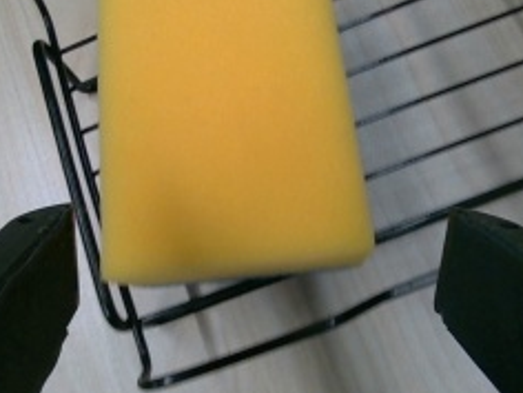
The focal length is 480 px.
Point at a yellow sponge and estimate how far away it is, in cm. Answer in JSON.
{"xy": [236, 194], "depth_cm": 12.2}
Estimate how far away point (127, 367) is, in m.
0.183
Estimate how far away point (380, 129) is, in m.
0.188
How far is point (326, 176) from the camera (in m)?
0.120
